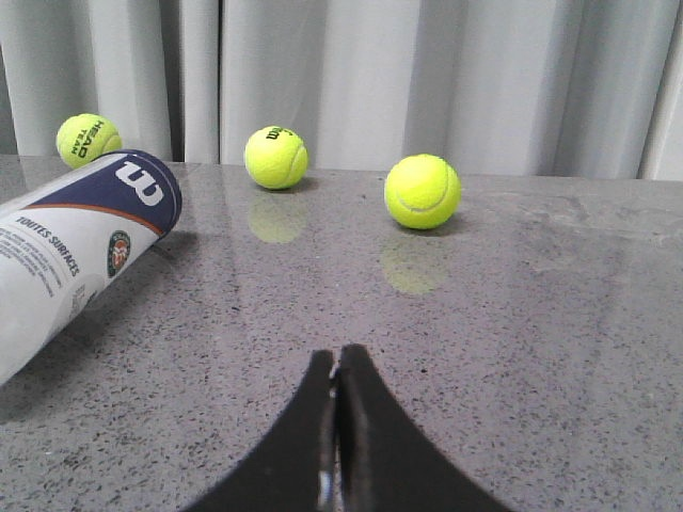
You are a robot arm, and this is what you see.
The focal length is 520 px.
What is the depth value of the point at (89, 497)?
Depth: 20.0 centimeters.
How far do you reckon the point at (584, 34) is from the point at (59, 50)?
Somewhere around 64.0 centimeters.
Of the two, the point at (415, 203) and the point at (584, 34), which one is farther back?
The point at (584, 34), by depth.
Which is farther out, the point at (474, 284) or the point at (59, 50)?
The point at (59, 50) is more distant.
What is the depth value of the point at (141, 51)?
62.5 centimeters.
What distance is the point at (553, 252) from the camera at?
Roughly 43.8 centimeters from the viewpoint.
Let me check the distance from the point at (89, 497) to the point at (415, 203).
Approximately 32.3 centimeters.
